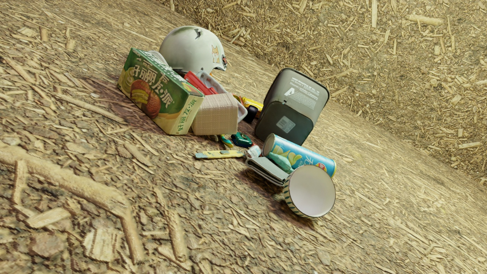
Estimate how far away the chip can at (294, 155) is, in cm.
99.5
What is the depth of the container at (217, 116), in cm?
90.1
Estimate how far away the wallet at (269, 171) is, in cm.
84.6
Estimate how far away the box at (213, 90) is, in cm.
103.3
